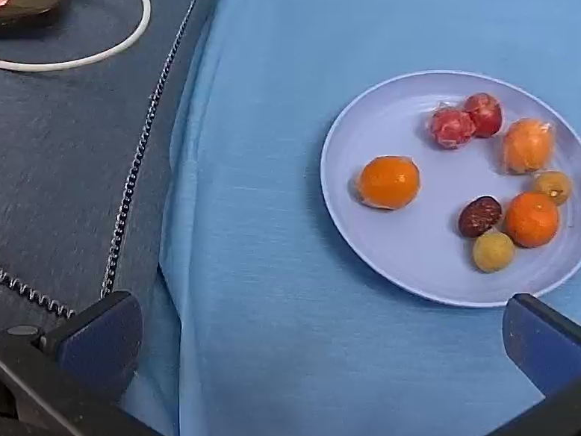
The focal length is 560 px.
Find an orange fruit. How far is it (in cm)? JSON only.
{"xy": [389, 181], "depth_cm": 35.2}
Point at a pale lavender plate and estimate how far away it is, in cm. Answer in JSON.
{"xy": [414, 245], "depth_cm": 34.9}
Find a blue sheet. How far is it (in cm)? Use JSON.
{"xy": [302, 350], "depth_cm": 31.0}
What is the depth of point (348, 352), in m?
0.309
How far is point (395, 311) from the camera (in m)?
0.324
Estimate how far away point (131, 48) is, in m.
0.340
